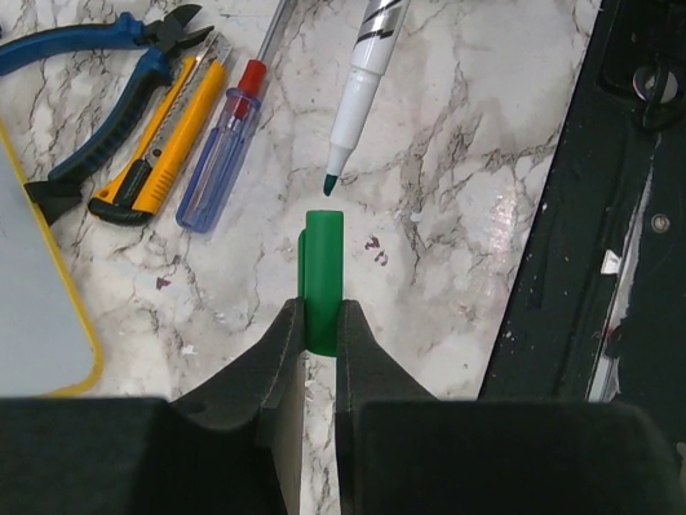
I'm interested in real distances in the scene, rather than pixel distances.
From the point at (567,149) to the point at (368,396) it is 31cm.
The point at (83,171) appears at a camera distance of 32cm.
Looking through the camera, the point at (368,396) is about 8cm away.
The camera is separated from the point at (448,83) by 35cm.
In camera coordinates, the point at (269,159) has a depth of 34cm.
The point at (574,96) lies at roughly 35cm from the camera.
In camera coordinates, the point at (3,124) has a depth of 32cm.
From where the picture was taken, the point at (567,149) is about 34cm away.
